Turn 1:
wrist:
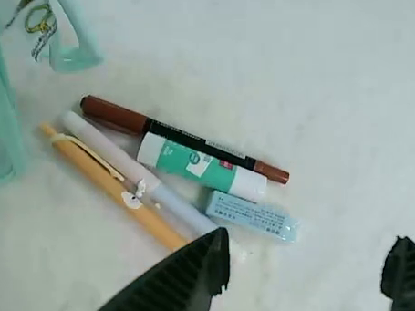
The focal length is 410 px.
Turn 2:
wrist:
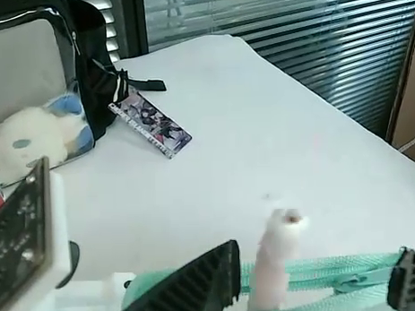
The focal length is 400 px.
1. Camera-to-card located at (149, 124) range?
52.0 centimetres.
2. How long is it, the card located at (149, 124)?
9.6 centimetres.
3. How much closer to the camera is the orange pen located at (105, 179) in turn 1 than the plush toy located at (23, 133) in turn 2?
16.9 centimetres.
